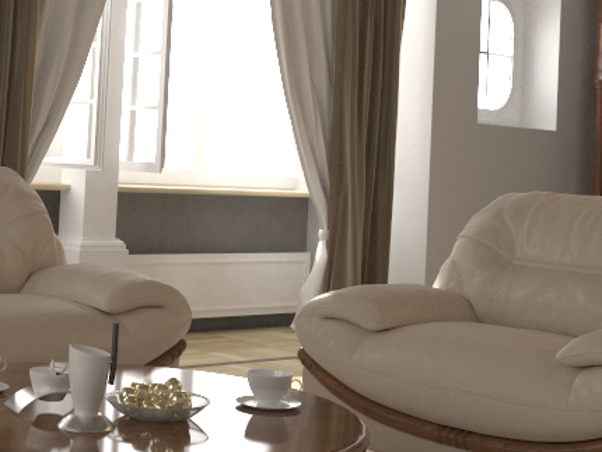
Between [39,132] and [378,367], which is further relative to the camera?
[39,132]

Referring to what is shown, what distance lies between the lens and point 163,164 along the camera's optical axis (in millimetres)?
6017

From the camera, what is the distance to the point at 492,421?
3.58 meters

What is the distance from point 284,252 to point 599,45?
236cm

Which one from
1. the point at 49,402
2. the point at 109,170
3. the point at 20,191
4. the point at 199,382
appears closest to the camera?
the point at 49,402

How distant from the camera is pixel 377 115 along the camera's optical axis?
22.2 feet

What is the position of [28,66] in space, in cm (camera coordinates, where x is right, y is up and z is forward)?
(-114, 66, 509)

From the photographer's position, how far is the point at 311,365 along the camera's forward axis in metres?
4.09

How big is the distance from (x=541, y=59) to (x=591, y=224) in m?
3.93

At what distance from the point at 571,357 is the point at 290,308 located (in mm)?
3997

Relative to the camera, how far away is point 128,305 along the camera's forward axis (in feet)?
13.0

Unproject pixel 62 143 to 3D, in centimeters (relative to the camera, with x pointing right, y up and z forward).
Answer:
(-121, 42, 624)

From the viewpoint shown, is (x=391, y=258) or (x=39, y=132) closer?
(x=39, y=132)

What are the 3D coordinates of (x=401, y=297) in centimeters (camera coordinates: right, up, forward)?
(32, -22, 407)

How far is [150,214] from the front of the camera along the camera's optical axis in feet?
22.0

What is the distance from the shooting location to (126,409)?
8.51 feet

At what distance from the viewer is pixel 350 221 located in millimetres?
6542

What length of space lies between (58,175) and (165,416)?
150 inches

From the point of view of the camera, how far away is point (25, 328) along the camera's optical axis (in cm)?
368

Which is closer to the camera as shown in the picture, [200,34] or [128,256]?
[128,256]

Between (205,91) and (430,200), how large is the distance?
1.40 m

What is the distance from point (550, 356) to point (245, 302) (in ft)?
12.1

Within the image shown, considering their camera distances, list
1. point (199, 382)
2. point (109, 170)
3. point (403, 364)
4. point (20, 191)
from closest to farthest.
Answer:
1. point (199, 382)
2. point (403, 364)
3. point (20, 191)
4. point (109, 170)
